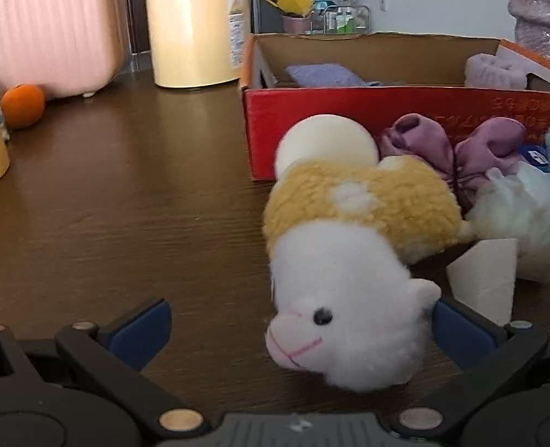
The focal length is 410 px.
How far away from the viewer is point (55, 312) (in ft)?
0.653

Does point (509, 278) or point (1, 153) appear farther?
point (1, 153)

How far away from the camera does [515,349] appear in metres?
0.078

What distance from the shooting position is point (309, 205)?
0.176 meters

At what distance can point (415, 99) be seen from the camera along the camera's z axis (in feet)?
0.844

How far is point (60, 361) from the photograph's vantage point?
85mm

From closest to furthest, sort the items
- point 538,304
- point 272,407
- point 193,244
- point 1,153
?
point 272,407
point 538,304
point 193,244
point 1,153

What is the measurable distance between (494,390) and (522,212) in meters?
0.135

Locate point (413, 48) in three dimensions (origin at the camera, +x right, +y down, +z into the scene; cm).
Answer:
(16.8, -21.3, 44.8)

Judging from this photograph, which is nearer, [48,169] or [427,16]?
[48,169]

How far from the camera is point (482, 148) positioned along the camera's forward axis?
218 mm

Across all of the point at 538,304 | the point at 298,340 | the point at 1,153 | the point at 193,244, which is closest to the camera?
the point at 298,340

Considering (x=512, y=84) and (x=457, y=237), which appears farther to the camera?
(x=512, y=84)

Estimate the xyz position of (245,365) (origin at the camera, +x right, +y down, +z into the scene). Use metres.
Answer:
(-0.014, 0.062, 0.173)

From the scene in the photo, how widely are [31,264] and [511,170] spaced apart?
0.309 m

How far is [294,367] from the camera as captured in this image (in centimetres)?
13.5

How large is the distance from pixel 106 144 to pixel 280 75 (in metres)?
0.218

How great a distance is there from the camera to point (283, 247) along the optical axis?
0.169 m

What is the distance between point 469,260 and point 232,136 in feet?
0.840

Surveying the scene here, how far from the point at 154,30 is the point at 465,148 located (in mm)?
426

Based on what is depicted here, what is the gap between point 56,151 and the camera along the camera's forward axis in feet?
1.233

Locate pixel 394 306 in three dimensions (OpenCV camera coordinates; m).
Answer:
(0.041, 0.029, 0.135)

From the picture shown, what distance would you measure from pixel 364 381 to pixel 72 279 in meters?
0.177
